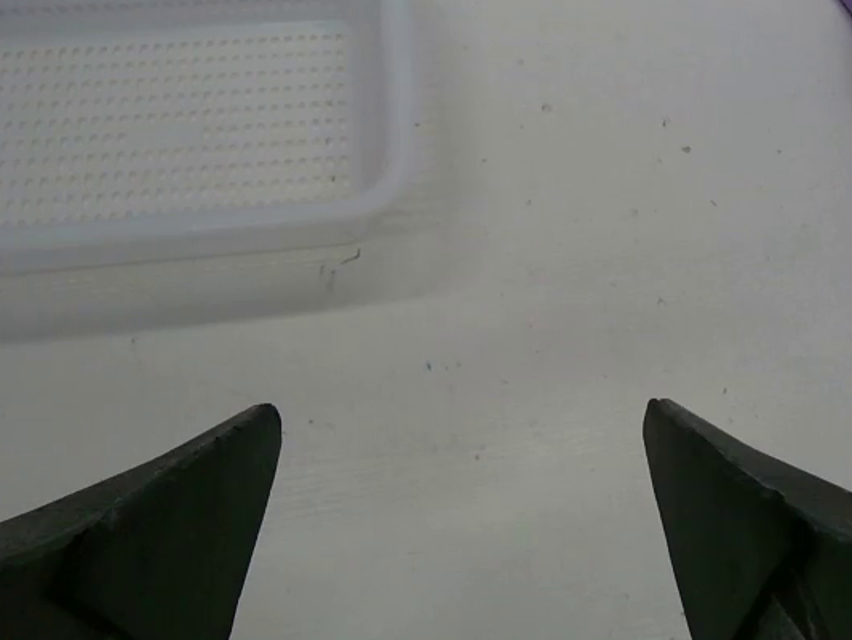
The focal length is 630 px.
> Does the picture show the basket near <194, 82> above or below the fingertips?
above
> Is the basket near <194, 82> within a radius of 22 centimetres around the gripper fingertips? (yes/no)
no
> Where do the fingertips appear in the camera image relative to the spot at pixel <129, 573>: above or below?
above
